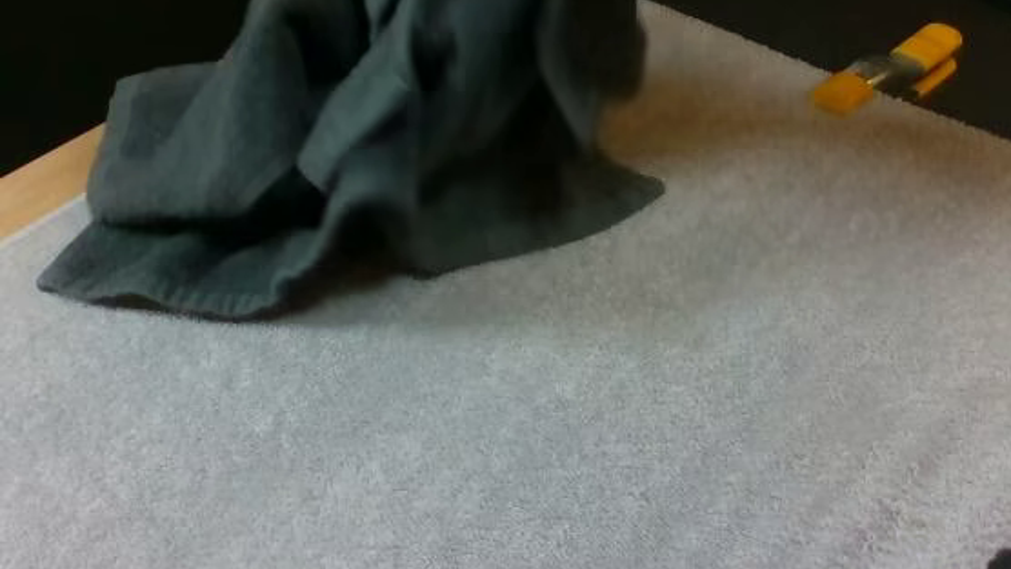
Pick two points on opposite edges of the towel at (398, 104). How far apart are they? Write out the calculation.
Physical span ≈ 28.9 cm
Edge pixels: (103, 144), (640, 73)
Span in the image = √((640 - 103)² + (144 - 73)²) = 542 px
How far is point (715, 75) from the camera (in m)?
0.687
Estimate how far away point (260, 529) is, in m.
0.459
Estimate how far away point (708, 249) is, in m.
0.576
